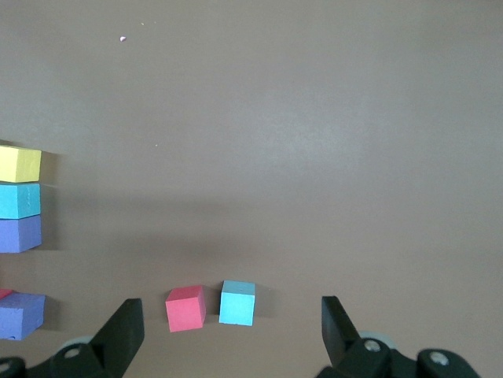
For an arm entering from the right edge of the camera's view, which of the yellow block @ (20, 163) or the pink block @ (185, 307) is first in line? the pink block
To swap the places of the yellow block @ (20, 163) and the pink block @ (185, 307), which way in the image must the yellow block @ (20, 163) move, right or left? right
